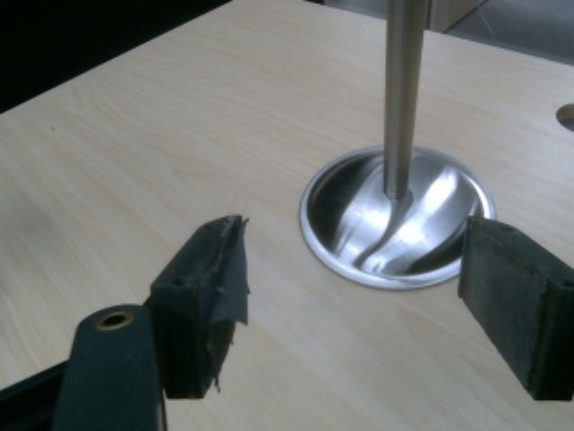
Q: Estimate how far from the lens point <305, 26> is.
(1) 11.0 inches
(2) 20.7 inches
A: (2)
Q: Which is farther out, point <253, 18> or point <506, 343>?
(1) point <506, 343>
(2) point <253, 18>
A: (2)
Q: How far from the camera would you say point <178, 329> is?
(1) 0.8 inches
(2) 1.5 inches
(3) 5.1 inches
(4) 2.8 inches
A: (4)
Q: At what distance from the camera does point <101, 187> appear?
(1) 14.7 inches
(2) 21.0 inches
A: (1)
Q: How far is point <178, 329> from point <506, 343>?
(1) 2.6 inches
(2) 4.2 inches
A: (1)
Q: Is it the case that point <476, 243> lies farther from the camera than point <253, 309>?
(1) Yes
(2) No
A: (2)
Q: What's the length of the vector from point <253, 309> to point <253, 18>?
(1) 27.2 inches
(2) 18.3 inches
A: (2)
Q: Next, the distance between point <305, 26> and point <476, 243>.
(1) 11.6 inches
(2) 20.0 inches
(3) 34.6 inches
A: (2)
